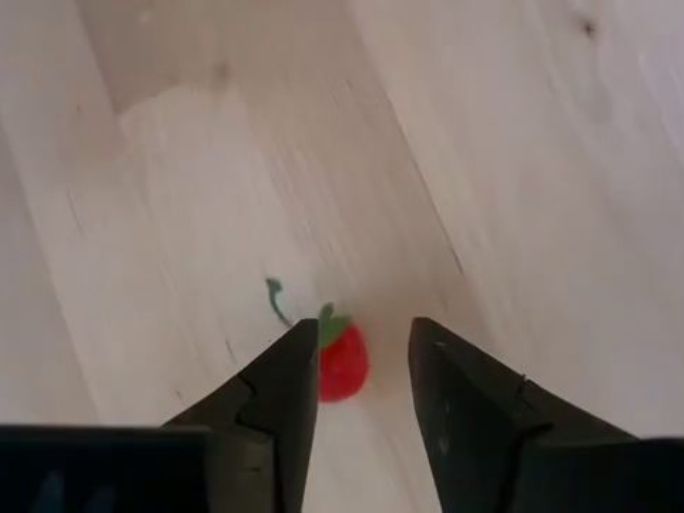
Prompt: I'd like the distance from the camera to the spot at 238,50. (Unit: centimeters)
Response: The camera sees the spot at 238,50 at a depth of 16.2 centimeters.

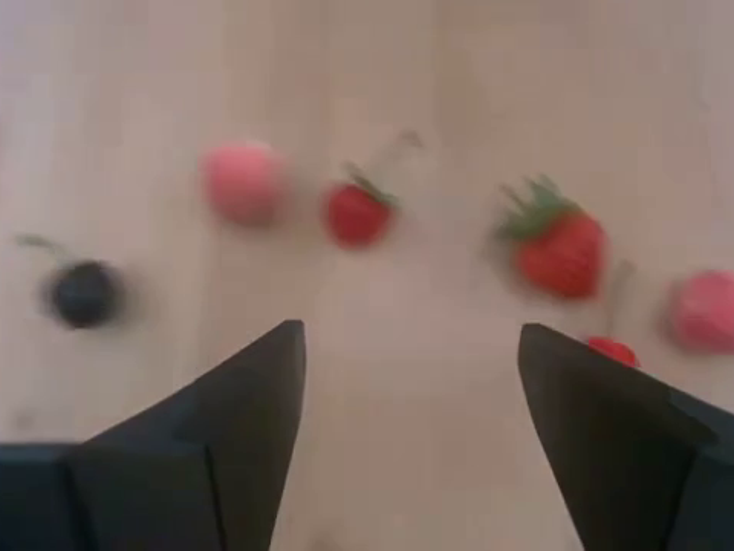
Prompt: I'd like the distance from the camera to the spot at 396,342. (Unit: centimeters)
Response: The camera sees the spot at 396,342 at a depth of 19.4 centimeters.

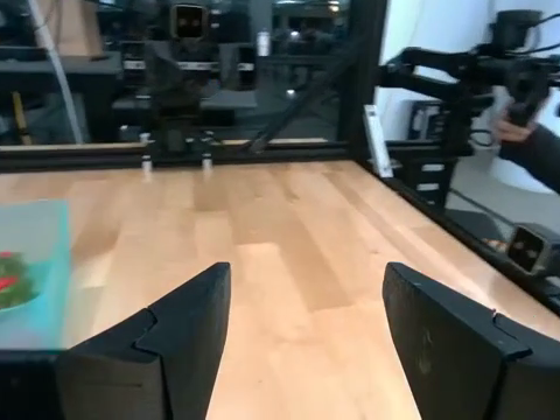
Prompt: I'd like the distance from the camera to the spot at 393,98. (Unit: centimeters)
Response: The camera sees the spot at 393,98 at a depth of 350.3 centimeters.

